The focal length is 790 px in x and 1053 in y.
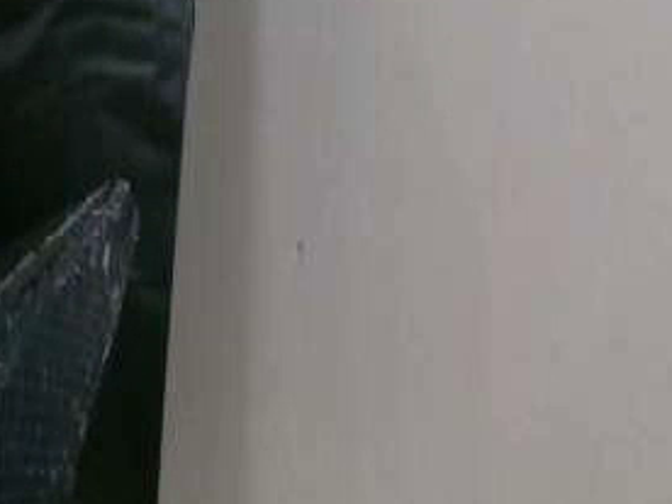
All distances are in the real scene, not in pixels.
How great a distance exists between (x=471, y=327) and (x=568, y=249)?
0.059 m

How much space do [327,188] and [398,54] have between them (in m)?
0.062

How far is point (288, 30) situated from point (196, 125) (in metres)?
0.059

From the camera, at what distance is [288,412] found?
426 millimetres

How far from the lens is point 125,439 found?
1.150 feet

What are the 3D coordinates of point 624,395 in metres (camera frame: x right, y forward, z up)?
(0.155, 0.423, -0.058)

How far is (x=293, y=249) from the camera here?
0.413 metres

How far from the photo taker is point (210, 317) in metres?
0.419

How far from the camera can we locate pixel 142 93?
33.0 cm

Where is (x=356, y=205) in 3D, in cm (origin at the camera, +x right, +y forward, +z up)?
(1.1, 40.9, 1.8)

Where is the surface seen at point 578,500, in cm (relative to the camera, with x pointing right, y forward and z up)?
(13.3, 43.3, -10.1)

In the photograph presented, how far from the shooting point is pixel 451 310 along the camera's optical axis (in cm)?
41.7

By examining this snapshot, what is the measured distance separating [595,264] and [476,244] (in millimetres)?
64

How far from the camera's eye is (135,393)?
1.142 feet

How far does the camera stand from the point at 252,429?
1.403 feet

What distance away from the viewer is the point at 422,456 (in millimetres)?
429

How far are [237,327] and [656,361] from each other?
22.3 centimetres

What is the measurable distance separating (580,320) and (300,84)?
0.174m
